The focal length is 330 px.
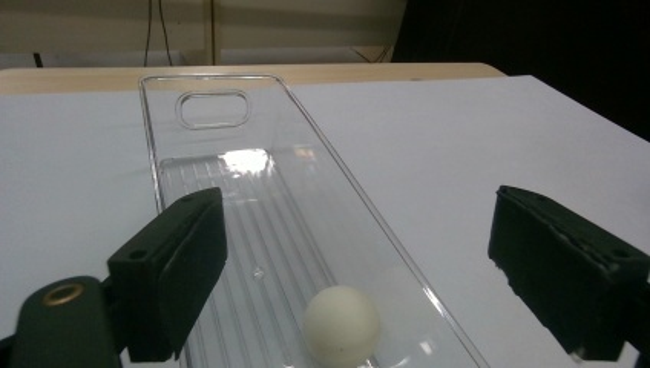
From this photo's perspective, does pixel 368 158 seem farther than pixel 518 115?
No

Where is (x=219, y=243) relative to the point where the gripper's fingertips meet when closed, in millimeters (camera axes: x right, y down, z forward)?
(-38, 9, -23)

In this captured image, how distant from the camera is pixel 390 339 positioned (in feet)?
0.660

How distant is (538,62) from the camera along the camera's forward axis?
3.443 feet

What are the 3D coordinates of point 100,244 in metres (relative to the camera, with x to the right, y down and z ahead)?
(-0.143, 0.038, 0.211)

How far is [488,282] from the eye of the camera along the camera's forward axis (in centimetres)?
24.8

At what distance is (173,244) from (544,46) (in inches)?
49.99

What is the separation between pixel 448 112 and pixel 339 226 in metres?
0.275

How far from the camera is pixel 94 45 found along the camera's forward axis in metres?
1.220

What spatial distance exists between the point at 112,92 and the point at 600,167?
56.7cm

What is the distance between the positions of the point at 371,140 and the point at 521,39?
1.052 metres

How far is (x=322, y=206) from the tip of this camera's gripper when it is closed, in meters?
0.149

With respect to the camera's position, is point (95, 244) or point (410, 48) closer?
point (95, 244)

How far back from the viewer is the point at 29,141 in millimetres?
262

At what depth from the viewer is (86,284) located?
62 mm

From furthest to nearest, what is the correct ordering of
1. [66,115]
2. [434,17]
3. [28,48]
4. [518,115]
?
[434,17]
[28,48]
[518,115]
[66,115]

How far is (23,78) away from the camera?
0.359 meters

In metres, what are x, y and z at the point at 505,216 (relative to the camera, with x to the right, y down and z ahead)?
(0.047, 0.009, 0.087)

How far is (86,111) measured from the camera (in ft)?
0.993

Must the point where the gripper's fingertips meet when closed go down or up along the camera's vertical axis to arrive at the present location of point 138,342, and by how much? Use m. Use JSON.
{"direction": "down", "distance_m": 0.024}

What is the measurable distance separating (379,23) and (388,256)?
69.89 inches

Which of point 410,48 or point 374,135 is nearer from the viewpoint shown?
point 374,135

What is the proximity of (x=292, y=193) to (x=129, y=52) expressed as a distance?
4.423ft

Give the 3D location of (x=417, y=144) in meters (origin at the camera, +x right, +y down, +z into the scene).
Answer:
(0.102, -0.044, 0.367)

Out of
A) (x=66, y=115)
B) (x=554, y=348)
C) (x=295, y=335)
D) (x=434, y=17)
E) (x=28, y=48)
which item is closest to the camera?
(x=295, y=335)

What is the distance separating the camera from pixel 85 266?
0.653 feet

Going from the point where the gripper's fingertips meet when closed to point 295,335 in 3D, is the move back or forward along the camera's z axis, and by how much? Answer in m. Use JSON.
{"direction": "forward", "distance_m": 0.079}
